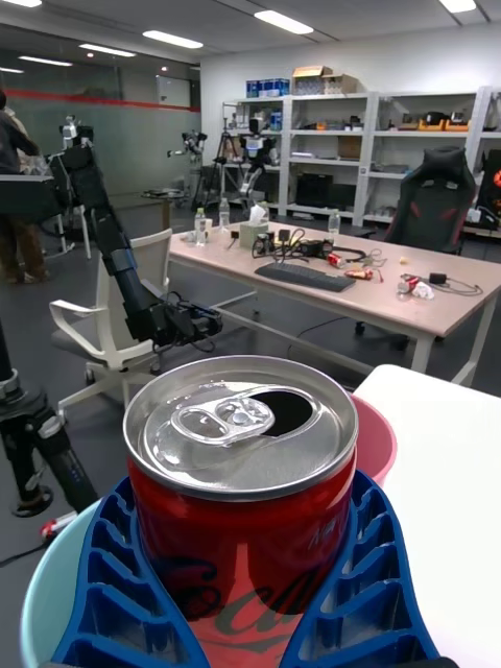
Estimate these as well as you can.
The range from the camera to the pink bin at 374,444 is 0.41 m.
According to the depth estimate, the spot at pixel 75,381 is 2.46 m from the camera.
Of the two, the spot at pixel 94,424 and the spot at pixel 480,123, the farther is the spot at pixel 480,123.
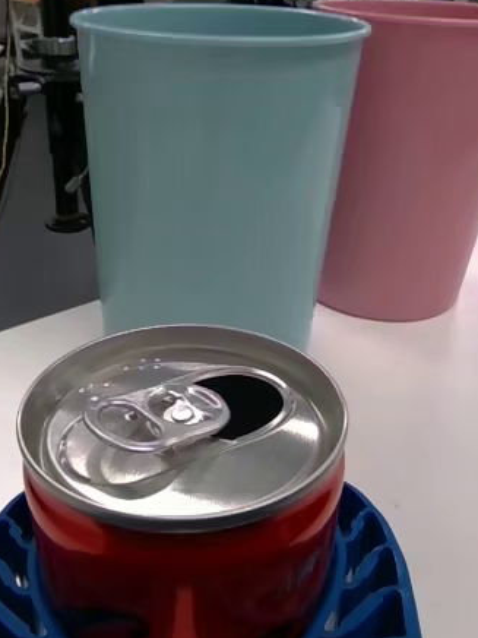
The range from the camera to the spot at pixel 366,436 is 0.36 m.
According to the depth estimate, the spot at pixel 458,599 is 0.27 m from the camera.
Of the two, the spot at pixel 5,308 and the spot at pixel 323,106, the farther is the spot at pixel 5,308.
